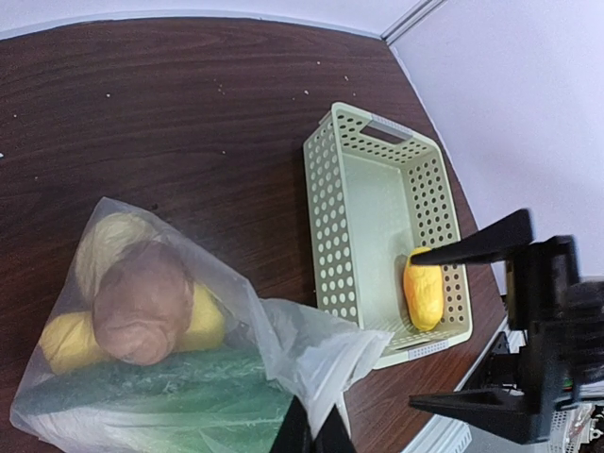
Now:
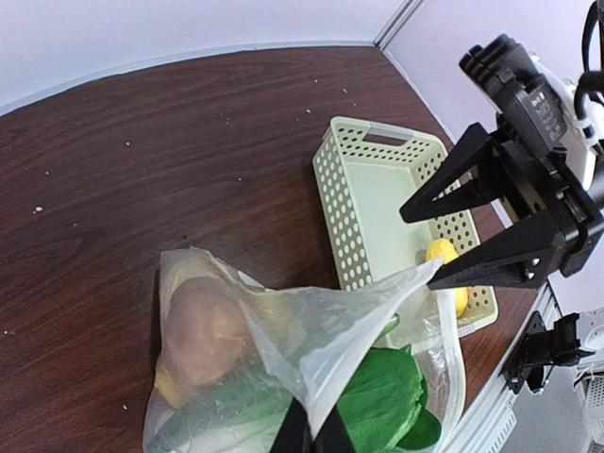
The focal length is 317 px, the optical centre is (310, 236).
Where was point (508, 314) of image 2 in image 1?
[478, 333]
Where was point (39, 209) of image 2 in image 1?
[0, 156]
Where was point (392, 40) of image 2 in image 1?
[400, 37]
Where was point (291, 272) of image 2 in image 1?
[264, 261]
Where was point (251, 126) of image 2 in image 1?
[244, 98]
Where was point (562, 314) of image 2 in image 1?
[526, 341]
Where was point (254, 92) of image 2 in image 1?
[252, 63]
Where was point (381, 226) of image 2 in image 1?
[365, 224]
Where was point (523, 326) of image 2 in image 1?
[488, 345]
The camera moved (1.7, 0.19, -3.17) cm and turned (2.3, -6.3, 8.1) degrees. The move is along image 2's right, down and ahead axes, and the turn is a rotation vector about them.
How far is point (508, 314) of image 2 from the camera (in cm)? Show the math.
Match in image 1: (478, 333)
Lens distortion: too large to triangulate
Estimated depth ≈ 52.3 cm
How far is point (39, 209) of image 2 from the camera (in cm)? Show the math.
Match in image 1: (0, 156)
Lens distortion: too large to triangulate
Estimated depth ≈ 26.9 cm
